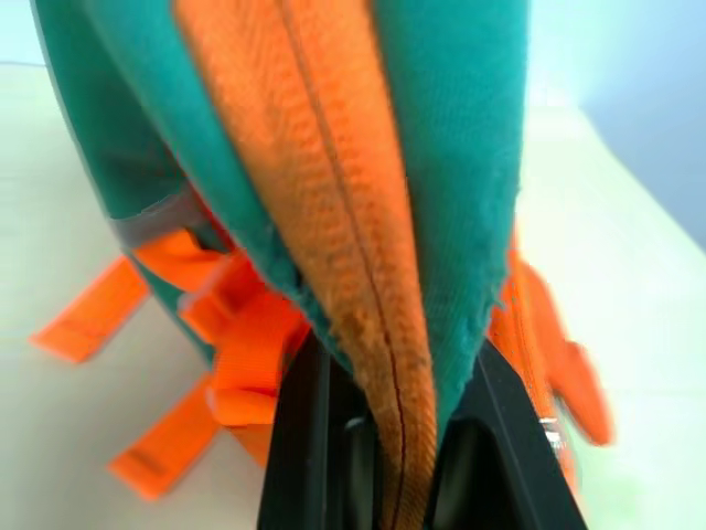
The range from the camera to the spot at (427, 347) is 2.4 in.
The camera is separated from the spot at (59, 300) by 10.2 in.
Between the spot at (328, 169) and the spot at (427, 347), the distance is 1.1 in.
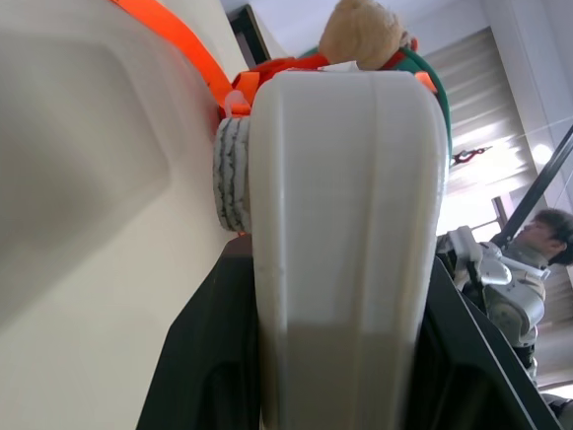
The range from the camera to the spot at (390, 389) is 2.4 in.
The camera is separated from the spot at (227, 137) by 2.6 in.
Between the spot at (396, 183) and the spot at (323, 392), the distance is 1.4 in.
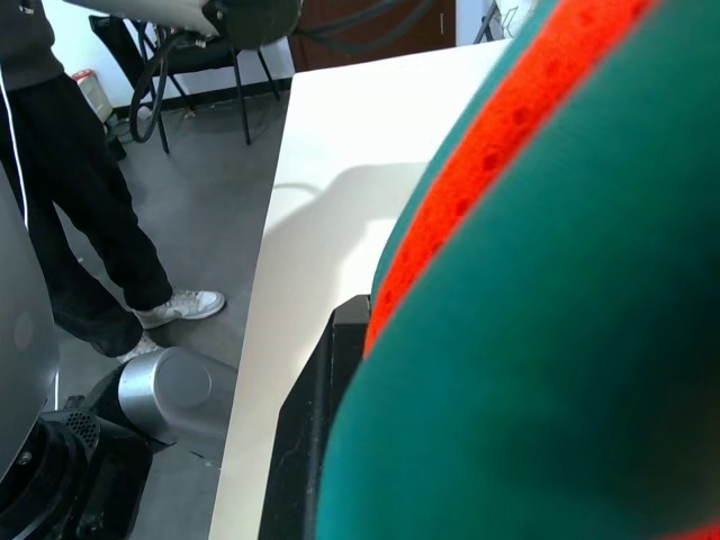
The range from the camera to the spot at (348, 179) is 17.9 in.
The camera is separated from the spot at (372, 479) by 2.3 in.
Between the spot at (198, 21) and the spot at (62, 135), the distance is 30.0 in.
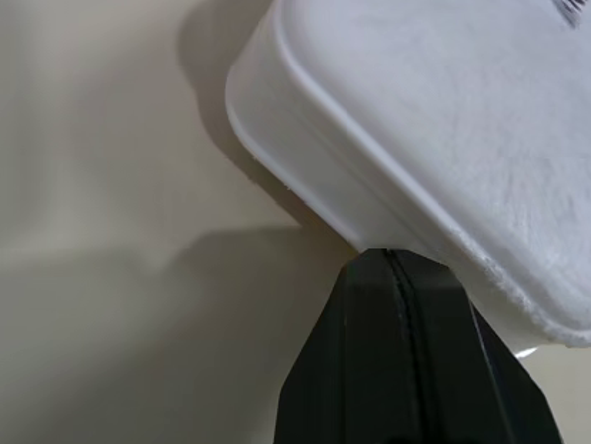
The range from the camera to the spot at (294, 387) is 2.6 in.
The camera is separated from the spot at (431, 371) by 2.4 in.
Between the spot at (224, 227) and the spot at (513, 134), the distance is 2.1 in.
